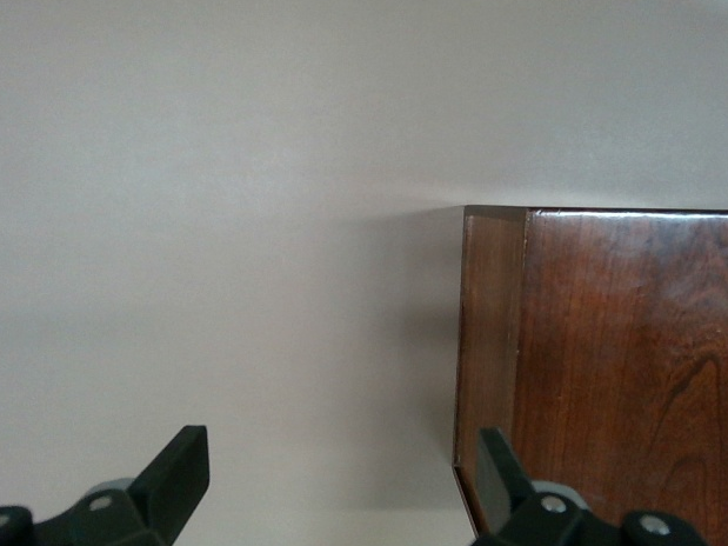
<question>please estimate depth for point (177, 384)</question>
<answer>~585 mm.</answer>
<question>What's the range from the camera to point (581, 247)?</question>
<answer>~346 mm.</answer>
<question>Point (466, 101) — depth?</question>
<answer>~535 mm.</answer>
<question>I want to know how far point (305, 32) is from the camera.</question>
<answer>~524 mm.</answer>
<question>camera to point (569, 514) distance pls</question>
<answer>~101 mm.</answer>
<question>What's the distance from my viewpoint to point (327, 62)?</question>
<answer>~529 mm.</answer>
<question>quick q: point (456, 458) under 1200 mm from the cam? Reply YES or NO.</question>
<answer>YES.</answer>
